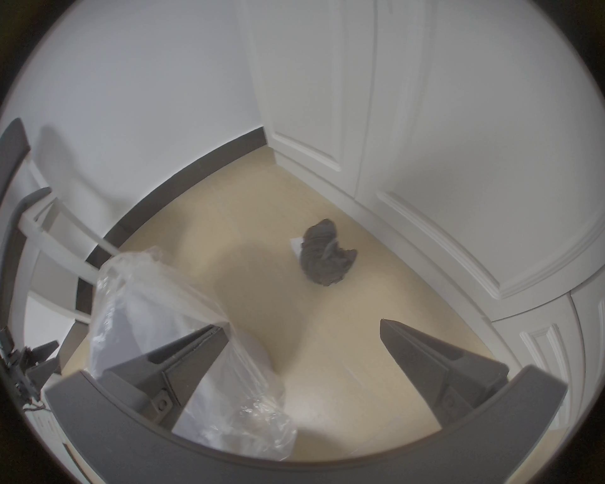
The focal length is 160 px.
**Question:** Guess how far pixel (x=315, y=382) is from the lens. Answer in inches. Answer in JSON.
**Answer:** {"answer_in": 10.0}

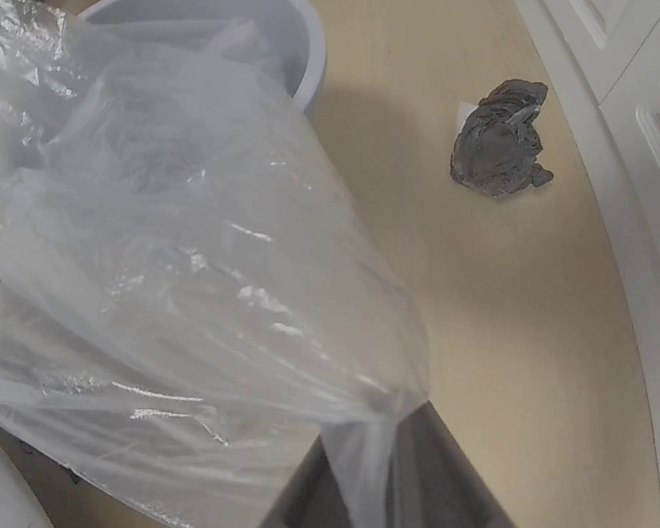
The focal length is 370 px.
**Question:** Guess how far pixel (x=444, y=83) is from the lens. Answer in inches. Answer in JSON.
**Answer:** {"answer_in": 19.1}

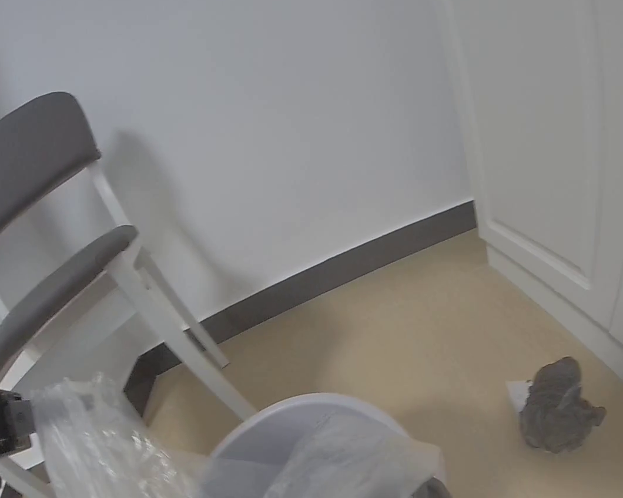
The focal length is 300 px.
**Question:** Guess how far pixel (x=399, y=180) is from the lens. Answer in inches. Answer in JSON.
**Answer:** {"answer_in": 31.9}

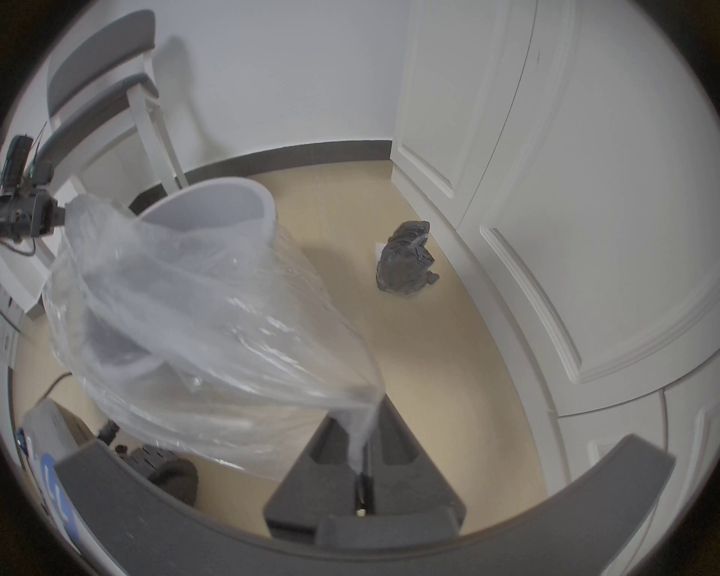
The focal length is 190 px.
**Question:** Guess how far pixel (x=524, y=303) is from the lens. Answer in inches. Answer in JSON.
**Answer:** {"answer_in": 9.8}

